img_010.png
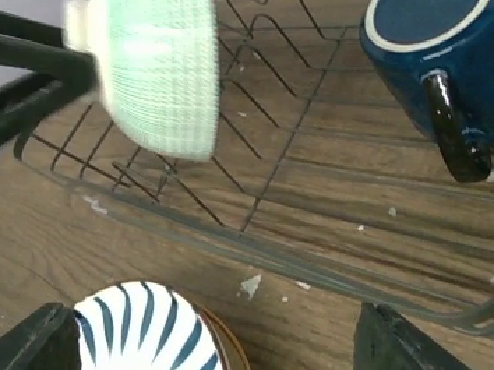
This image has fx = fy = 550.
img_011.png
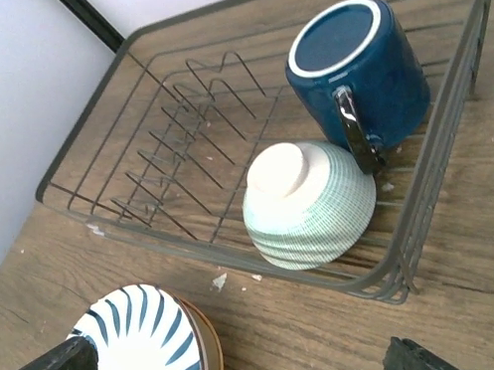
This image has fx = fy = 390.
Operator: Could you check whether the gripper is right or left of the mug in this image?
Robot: Left.
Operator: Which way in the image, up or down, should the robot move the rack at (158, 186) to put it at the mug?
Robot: Up.
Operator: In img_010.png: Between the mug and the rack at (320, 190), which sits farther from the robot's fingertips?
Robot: The rack.
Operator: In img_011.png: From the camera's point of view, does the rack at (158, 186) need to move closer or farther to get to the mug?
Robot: Closer.
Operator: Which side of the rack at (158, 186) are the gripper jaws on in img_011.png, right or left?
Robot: Right.
